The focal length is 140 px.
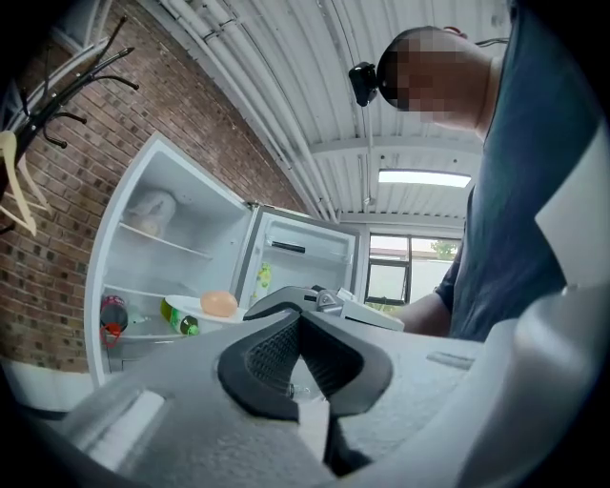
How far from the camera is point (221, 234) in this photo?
0.639 m

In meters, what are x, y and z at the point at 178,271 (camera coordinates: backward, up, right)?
(-0.665, -0.164, -0.728)

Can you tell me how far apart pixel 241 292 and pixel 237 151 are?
1315 mm

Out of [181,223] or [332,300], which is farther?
[181,223]

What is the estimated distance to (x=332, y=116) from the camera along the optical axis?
4.474 feet

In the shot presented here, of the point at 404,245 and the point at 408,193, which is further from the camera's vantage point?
the point at 404,245

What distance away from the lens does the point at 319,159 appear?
2.049 m

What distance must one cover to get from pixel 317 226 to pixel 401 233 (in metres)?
3.543

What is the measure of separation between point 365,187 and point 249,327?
112.49 inches

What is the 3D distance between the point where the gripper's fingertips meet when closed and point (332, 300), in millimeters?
56

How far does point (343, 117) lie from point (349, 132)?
21.5 cm

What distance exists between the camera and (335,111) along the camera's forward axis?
4.231 ft

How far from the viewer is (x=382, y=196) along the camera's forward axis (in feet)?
8.657

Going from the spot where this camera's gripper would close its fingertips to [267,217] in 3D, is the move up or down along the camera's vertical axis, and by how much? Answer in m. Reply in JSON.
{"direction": "up", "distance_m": 0.160}

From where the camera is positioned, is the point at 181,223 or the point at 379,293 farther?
the point at 379,293

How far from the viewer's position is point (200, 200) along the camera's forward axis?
0.527 metres

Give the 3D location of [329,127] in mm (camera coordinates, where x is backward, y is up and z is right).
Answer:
(-1507, 1452, 305)

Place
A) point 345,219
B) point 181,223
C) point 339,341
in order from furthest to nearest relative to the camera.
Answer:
point 345,219 → point 181,223 → point 339,341

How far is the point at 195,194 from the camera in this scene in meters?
0.483

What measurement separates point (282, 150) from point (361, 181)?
1514mm

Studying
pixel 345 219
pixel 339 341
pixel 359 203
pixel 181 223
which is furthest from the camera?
pixel 345 219

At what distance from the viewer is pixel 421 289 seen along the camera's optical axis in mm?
2800

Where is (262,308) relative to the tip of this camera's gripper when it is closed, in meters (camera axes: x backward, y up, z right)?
(-0.078, -0.039, -0.068)

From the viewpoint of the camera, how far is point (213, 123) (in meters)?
0.861

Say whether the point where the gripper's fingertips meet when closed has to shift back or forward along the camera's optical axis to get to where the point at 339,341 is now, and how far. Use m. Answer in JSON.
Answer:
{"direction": "back", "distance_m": 0.043}

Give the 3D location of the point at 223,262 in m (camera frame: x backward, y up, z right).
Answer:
(-0.591, -0.089, -0.364)

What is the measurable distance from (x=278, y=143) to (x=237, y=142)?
1.648ft
